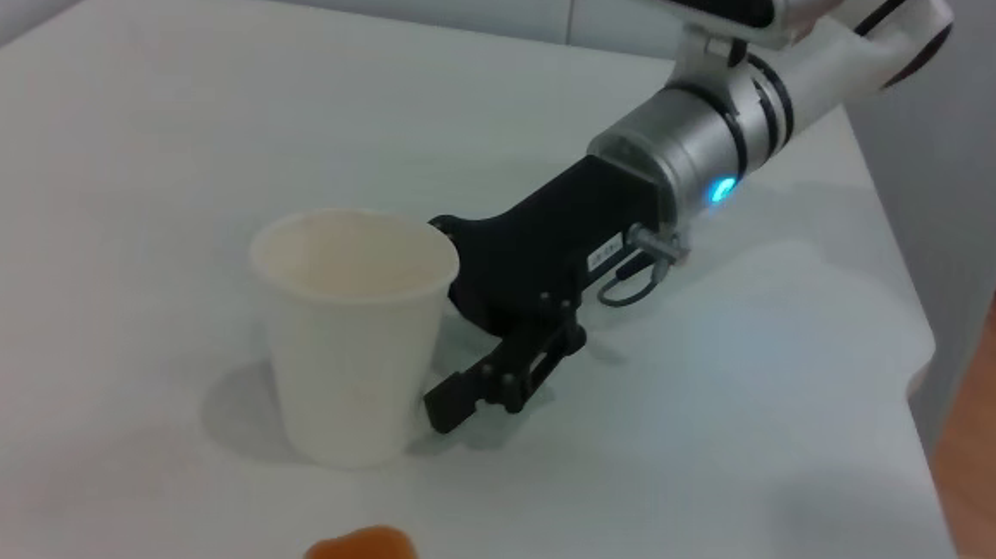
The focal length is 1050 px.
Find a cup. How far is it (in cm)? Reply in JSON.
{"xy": [351, 337], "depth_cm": 37.0}
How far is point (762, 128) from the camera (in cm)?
46.4
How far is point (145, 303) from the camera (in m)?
0.480
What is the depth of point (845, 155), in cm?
72.9
